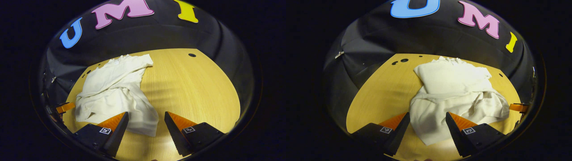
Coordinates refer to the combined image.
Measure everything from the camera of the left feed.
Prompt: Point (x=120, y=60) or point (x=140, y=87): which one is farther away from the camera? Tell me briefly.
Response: Point (x=120, y=60), by depth.

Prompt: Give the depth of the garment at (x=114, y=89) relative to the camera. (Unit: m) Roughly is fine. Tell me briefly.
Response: Close to 0.29 m.

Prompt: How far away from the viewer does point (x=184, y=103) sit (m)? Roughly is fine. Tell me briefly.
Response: Point (x=184, y=103) sits about 0.20 m away.

